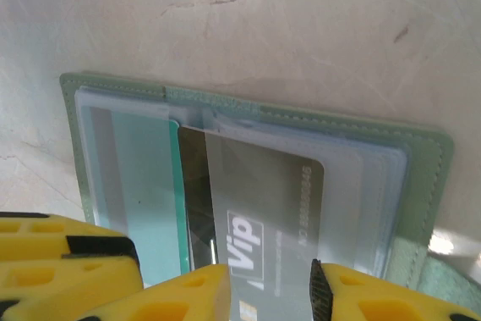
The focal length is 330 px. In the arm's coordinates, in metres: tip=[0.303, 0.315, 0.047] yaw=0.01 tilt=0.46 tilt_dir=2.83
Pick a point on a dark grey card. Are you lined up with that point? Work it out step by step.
Dark grey card: pixel (270, 196)
Going straight down, the gripper lands at: (301, 236)
Offset right in the picture ≈ -0.011 m
Offset up in the picture ≈ 0.013 m
Picture right, in the arm's axes = (cos(yaw), sin(yaw)) = (cos(0.01), sin(0.01)) = (1.000, 0.010)
Picture up, in the arm's axes = (-sin(yaw), cos(yaw)) = (-0.010, 1.000)
Move = offset right · picture right + offset up · picture up = -0.011 · (1.000, 0.010) + 0.013 · (-0.010, 1.000) = (-0.011, 0.013) m
Goal = tip + move = (0.303, 0.315) + (-0.011, 0.013) = (0.292, 0.328) m
Length of the move = √((-0.011)² + 0.013²) = 0.017 m
Lined up (within 0.02 m)? 0.017 < 0.02, so yes
